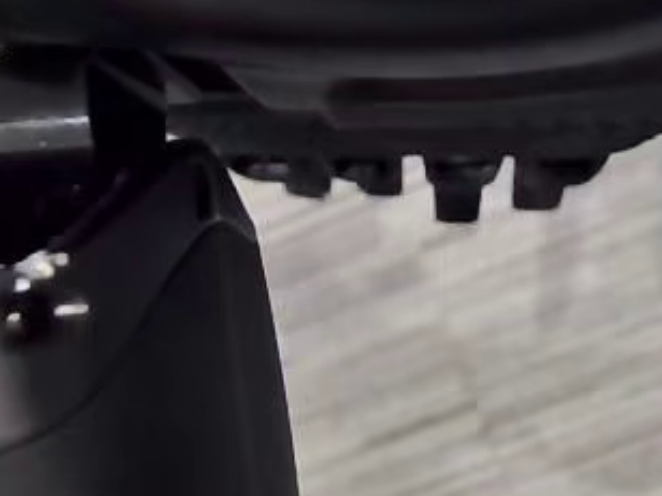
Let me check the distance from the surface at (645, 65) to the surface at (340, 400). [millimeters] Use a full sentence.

From the surface at (645, 65) to the surface at (340, 400) it is 674 mm.

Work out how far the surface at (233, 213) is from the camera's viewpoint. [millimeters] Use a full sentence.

The surface at (233, 213) appears at a camera distance of 69 mm.

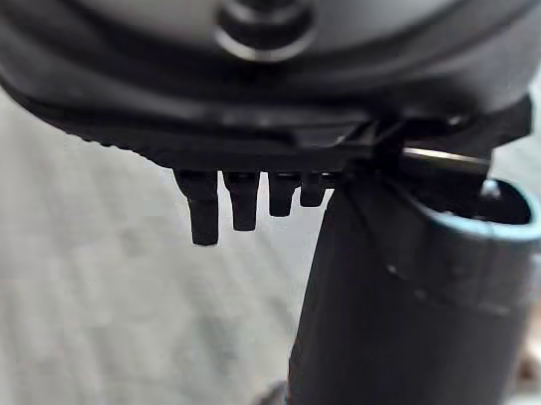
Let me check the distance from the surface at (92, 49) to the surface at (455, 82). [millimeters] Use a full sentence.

From the surface at (92, 49) to the surface at (455, 82) it is 58 mm.

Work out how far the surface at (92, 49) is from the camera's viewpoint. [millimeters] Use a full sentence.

The surface at (92, 49) appears at a camera distance of 48 mm.

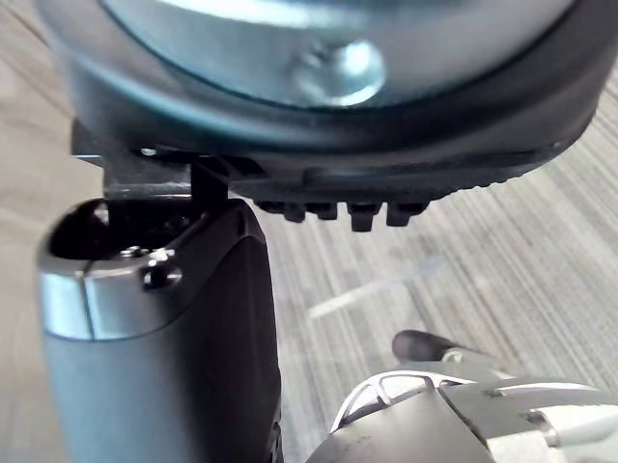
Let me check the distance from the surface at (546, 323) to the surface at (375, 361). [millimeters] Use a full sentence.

From the surface at (546, 323) to the surface at (375, 361) it is 320 mm.

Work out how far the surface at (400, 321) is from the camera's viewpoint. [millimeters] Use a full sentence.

The surface at (400, 321) appears at a camera distance of 611 mm.

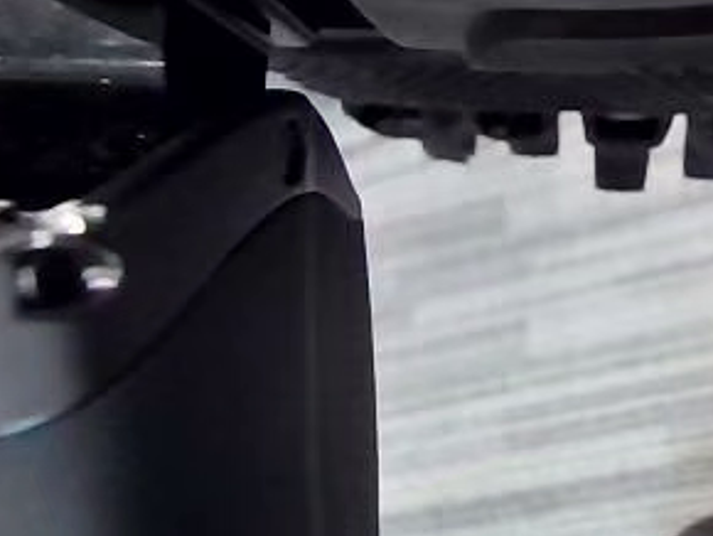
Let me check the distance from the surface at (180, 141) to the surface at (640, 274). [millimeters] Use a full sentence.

From the surface at (180, 141) to the surface at (640, 274) it is 586 mm.

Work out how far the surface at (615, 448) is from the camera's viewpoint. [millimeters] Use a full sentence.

The surface at (615, 448) appears at a camera distance of 600 mm.

